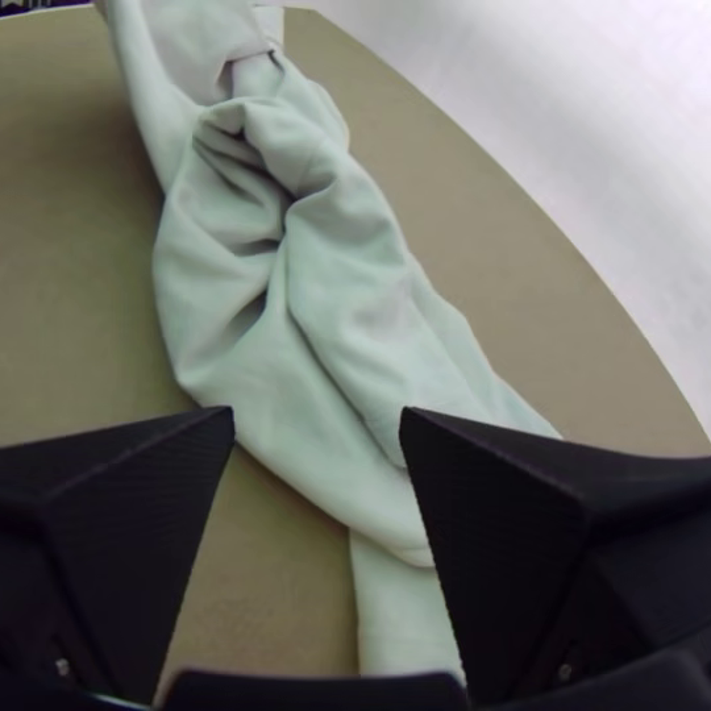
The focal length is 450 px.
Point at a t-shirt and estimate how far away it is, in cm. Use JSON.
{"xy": [320, 344], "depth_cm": 19.9}
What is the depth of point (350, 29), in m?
0.644
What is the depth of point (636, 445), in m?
0.296
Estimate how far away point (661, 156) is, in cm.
36.7
